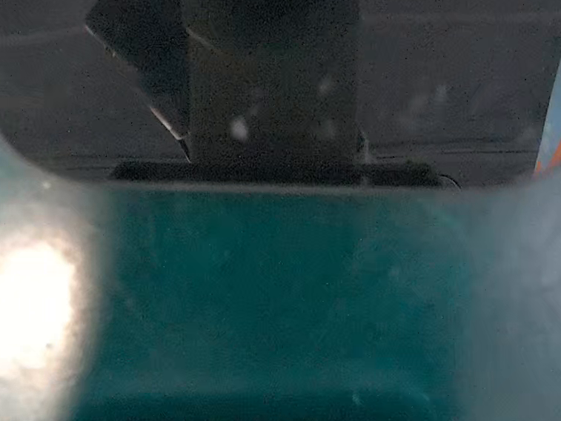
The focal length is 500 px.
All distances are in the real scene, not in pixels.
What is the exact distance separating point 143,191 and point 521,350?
6.0 cm

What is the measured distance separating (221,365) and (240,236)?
21mm

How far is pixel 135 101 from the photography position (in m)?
0.06

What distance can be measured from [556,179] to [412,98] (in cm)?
2.2

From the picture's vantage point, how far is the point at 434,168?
66 millimetres

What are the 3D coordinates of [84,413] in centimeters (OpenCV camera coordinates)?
(-3.3, 3.2, 7.9)

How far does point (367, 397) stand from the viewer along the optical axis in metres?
0.08

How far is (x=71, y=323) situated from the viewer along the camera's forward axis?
7.3 cm

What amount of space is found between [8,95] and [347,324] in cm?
5.4

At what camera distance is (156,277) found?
0.07 metres

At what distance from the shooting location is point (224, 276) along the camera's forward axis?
71 millimetres

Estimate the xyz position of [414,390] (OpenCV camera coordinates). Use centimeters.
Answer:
(2.1, 2.7, 7.9)

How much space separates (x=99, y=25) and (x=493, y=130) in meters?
0.05

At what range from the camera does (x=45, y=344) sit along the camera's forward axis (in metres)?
0.07

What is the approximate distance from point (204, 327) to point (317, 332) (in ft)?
0.06

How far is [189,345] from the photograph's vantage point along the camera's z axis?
0.245 ft

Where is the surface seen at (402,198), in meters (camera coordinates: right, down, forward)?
(0.016, -0.001, 0.067)

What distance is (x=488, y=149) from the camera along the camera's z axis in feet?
0.21
